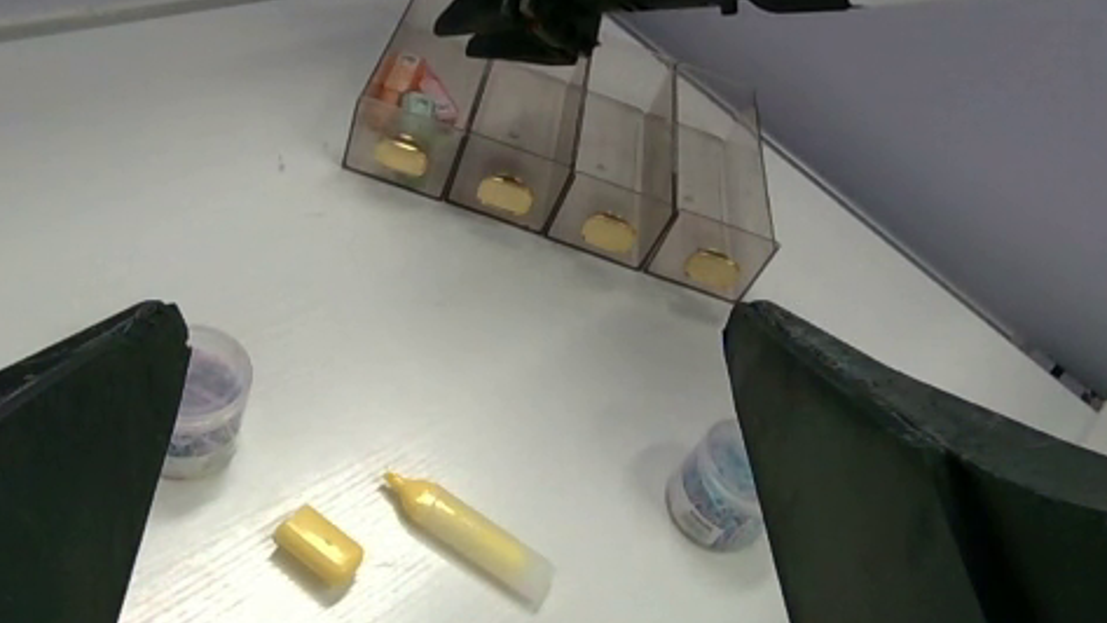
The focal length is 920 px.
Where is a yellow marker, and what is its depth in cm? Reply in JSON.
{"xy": [466, 537], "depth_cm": 47.1}
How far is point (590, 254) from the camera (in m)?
0.679
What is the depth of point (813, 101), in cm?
89.5
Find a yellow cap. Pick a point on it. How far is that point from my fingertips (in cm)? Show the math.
Where the fingertips would meet: at (452, 318), depth ~ 14.9 cm
Yellow cap: at (319, 546), depth ~ 43.8 cm
Forward = object depth - fingertip depth = 43.8 - 14.9 = 28.9 cm
Right of the fingertips ~ -7.5 cm
Down from the fingertips ~ 14.1 cm
Straight-line distance = sqrt(forward**2 + right**2 + down**2) = sqrt(28.9**2 + (-7.5)**2 + 14.1**2) = 33.0 cm
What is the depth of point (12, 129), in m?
0.589
